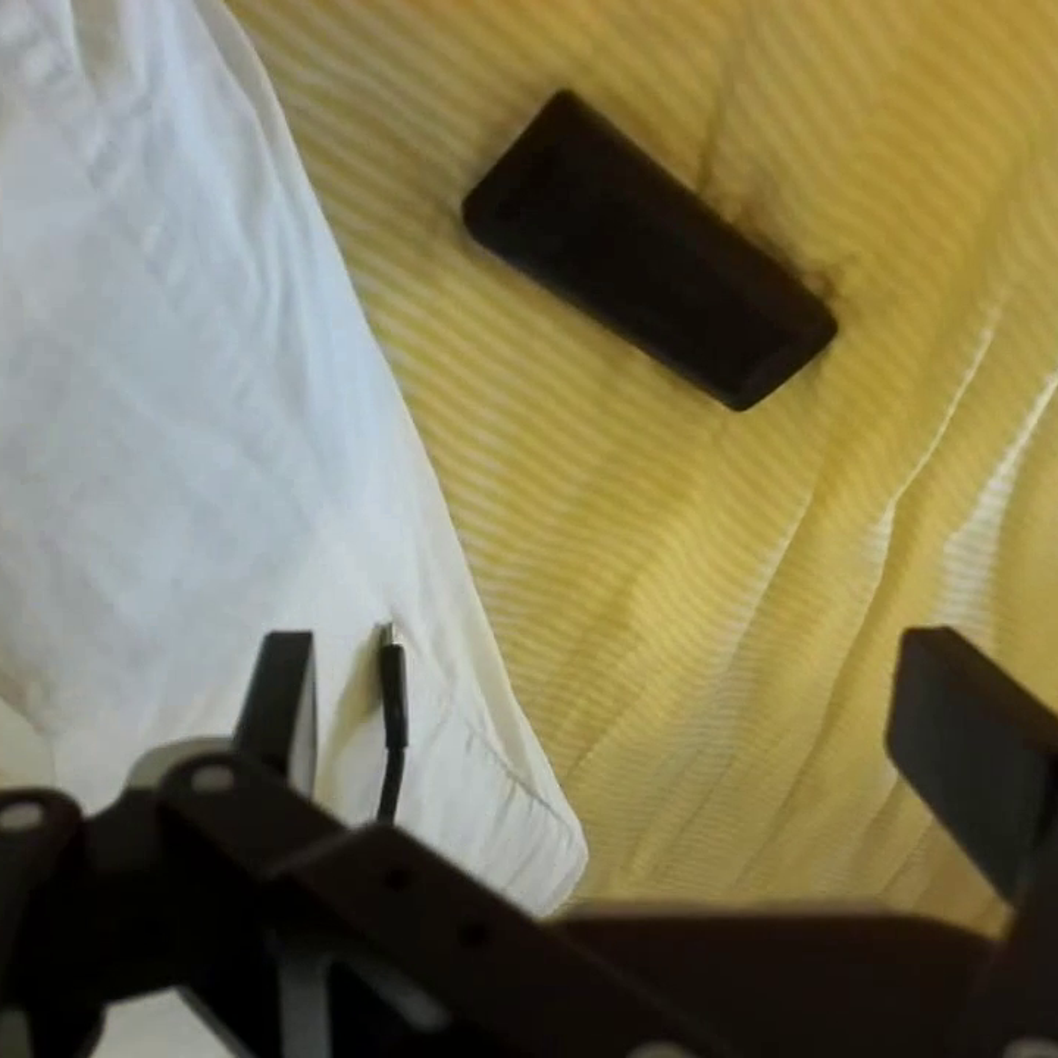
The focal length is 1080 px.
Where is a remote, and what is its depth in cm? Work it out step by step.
Position in the image: (650, 252)
Edge pixels: (602, 325), (702, 203)
Size in the image = √((702 − 602)² + (325 − 203)²) = 158 px
True size ≈ 5.3 cm
Distance = focal length × true size ÷ size in the image = 1080 × 5.3 ÷ 158 = 36.2 cm
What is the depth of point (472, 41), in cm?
32.0
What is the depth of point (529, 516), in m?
0.446
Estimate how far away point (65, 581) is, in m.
0.189
